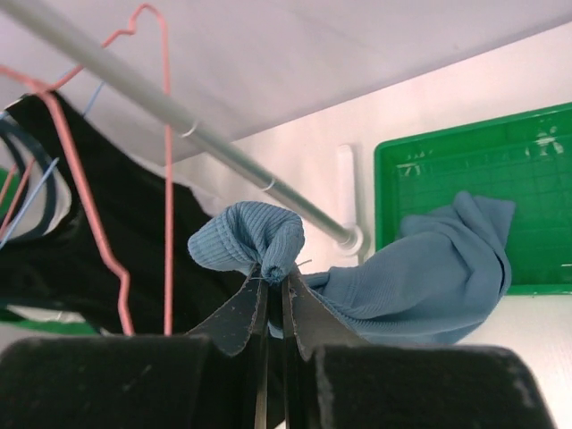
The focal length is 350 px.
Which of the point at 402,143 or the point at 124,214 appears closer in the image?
the point at 124,214

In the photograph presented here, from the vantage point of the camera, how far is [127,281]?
0.521 metres

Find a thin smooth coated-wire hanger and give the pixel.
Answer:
(167, 180)

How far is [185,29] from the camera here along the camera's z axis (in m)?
0.579

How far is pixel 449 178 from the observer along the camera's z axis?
0.552 m

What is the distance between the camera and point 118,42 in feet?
1.975

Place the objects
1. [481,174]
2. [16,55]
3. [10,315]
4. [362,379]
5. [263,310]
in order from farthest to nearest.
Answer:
1. [16,55]
2. [10,315]
3. [481,174]
4. [263,310]
5. [362,379]

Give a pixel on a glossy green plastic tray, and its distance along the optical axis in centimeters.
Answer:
(501, 162), 52.0 centimeters

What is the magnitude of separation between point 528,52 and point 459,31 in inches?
4.50

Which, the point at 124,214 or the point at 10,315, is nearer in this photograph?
the point at 124,214

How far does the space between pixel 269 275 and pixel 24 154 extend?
56.8 cm

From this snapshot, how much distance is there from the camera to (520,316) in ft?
1.453

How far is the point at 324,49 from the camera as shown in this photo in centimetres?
61.2

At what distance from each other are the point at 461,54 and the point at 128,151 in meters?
0.783

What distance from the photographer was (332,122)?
2.337ft

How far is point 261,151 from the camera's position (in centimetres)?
78.3

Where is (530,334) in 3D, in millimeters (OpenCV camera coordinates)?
(305, 146, 432)

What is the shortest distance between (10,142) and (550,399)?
0.786 meters

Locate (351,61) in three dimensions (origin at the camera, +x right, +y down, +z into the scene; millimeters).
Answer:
(119, -284, 633)
